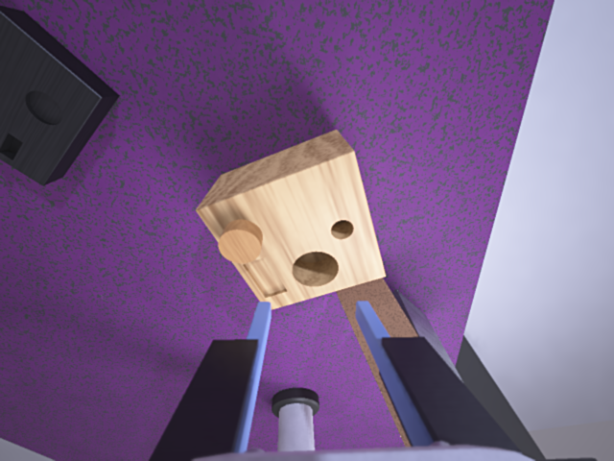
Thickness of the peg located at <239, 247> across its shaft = 29 mm
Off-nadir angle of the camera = 33°
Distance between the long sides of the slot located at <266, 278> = 21 mm
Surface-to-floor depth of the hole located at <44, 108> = 3 mm
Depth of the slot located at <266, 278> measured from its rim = 4 mm
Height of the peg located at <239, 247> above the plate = 13 mm
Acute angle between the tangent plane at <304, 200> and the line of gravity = 90°
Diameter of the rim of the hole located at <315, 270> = 38 mm
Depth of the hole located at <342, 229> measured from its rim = 21 mm
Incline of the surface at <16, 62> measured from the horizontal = 0°
